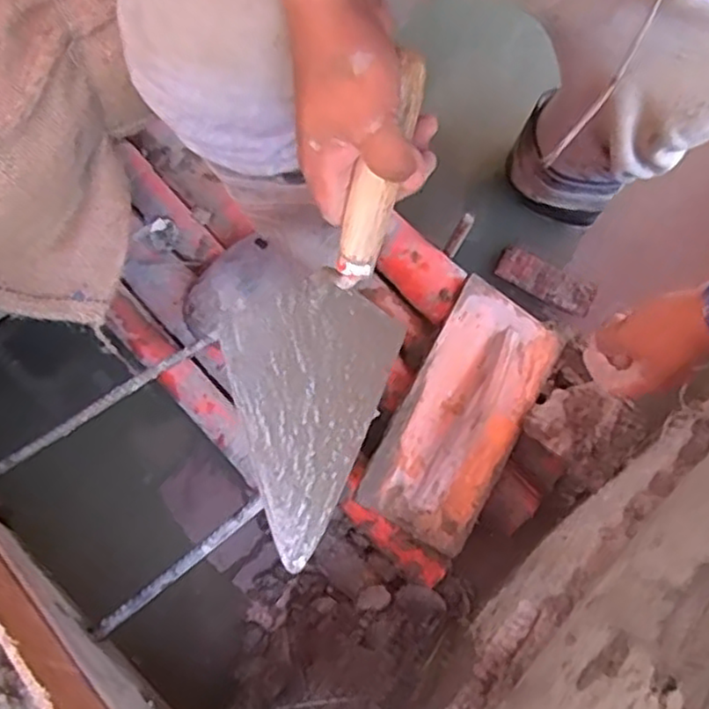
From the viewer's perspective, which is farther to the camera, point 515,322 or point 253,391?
point 515,322

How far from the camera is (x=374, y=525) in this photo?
90.2 centimetres

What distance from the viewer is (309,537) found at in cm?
56.7

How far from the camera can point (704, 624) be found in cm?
43.2

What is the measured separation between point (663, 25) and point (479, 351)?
448mm

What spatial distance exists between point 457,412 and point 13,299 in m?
0.524

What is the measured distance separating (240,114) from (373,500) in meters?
0.494

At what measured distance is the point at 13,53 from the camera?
1.859ft

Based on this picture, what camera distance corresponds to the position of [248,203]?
70.5 cm

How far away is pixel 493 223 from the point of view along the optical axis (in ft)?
3.718

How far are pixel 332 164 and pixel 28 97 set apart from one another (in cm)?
31.1

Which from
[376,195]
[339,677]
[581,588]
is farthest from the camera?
[339,677]

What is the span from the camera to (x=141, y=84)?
52.9 centimetres

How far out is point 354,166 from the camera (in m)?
0.440

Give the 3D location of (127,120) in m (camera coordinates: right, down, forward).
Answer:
(-0.220, -0.227, 0.684)

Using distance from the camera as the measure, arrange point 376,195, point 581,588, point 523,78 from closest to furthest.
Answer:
point 376,195
point 581,588
point 523,78

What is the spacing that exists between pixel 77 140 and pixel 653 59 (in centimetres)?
51.1

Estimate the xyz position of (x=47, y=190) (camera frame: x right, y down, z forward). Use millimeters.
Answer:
(-281, -151, 647)

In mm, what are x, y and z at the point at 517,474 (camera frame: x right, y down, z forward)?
(212, 156, 917)

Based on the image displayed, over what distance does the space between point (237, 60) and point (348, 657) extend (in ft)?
2.257

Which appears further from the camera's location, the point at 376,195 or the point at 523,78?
the point at 523,78

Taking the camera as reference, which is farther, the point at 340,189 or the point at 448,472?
the point at 448,472

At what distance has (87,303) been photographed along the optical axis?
0.733 metres
